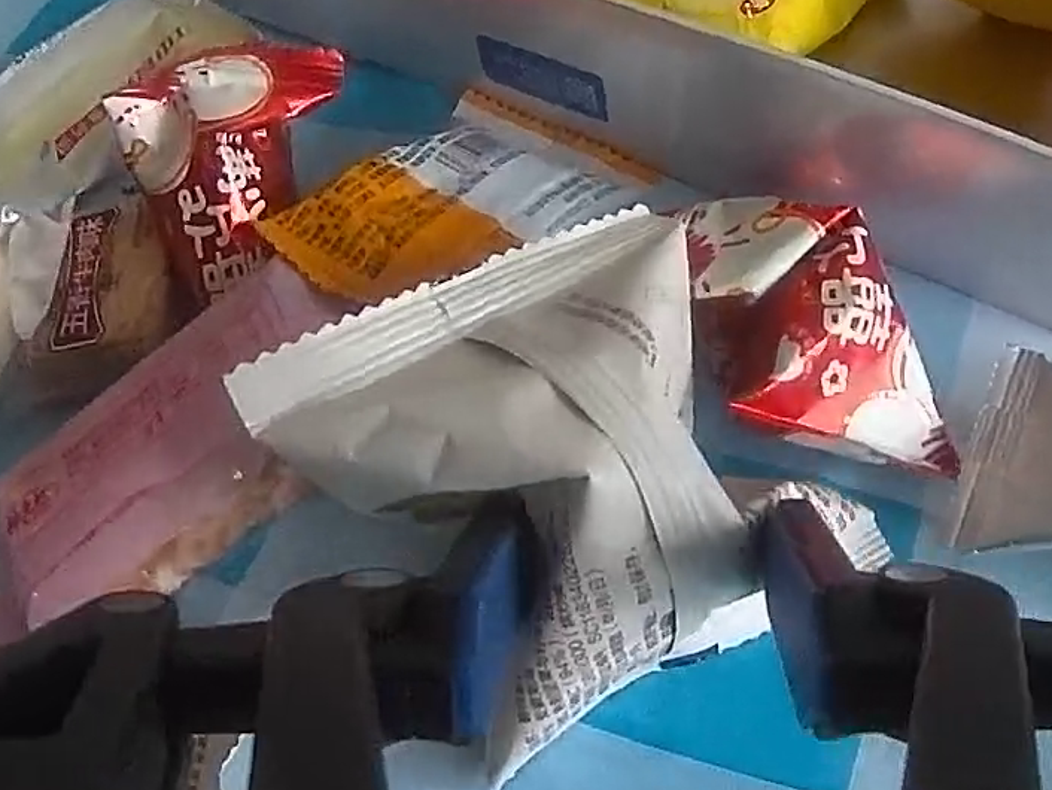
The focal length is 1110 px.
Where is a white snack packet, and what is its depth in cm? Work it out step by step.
Pixel: (540, 373)
Edge pixels: (433, 284), (682, 644)
Size in the image = √((682 − 433)² + (644 − 284)²) = 438 px
Real size ≈ 5.7 cm
Depth = focal length × real size / size in the image = 1110 × 5.7 / 438 = 14.4 cm
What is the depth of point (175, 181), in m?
0.212
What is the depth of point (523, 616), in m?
0.130
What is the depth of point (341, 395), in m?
0.141
